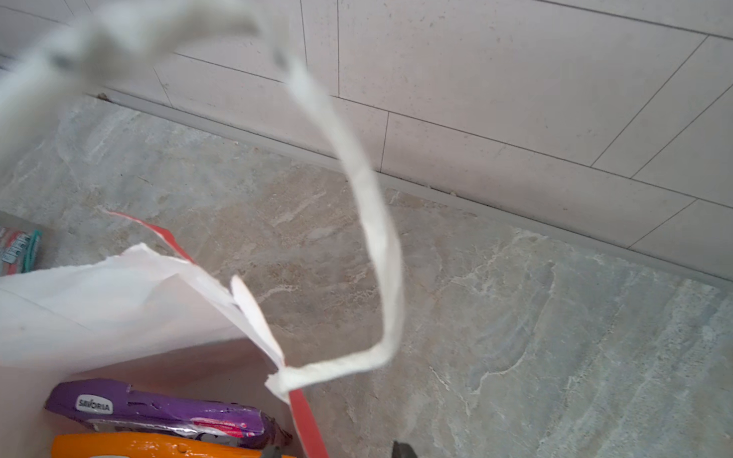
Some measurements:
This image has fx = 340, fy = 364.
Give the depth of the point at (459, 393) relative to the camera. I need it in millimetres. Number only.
321
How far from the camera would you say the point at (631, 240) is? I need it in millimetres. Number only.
426
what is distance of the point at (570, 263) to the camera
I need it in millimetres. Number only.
398
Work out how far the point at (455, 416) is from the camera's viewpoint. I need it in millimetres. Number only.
311
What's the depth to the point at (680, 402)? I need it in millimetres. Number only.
332
